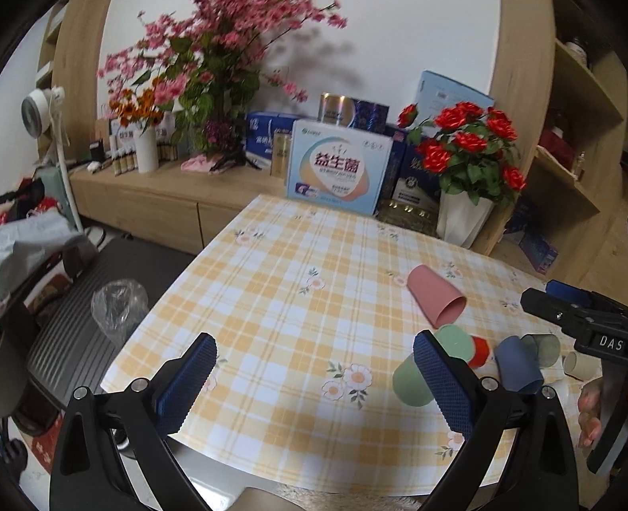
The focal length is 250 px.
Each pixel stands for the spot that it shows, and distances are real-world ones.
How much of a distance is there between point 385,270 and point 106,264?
81.1 cm

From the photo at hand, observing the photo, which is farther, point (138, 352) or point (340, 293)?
point (340, 293)

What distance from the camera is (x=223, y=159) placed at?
85.6cm

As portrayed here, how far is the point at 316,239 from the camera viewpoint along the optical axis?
52.2cm

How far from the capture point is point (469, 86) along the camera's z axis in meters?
0.552

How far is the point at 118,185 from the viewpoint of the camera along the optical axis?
74.5 centimetres

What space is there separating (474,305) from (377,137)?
47.5 cm

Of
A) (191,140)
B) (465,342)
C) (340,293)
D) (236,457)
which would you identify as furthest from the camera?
(191,140)

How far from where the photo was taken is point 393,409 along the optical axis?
0.827ft

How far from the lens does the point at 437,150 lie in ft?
1.627

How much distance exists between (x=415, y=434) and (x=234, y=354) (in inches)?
9.98

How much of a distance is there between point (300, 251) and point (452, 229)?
17.70 inches

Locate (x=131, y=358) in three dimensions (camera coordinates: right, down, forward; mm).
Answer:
(-246, 136, 240)

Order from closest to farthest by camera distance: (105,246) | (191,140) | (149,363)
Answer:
1. (149,363)
2. (105,246)
3. (191,140)

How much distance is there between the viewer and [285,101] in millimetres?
829

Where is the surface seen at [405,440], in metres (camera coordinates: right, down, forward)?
(0.111, 0.221, 0.216)

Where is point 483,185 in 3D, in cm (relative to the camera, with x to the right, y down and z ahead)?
(40.2, -17.0, 46.4)

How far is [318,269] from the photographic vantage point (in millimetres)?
445

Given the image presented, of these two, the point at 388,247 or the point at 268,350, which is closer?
the point at 268,350

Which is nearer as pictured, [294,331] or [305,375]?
[305,375]

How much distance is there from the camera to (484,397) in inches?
2.21

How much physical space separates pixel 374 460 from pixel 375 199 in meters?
0.637

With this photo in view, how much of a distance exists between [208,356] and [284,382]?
20.1cm
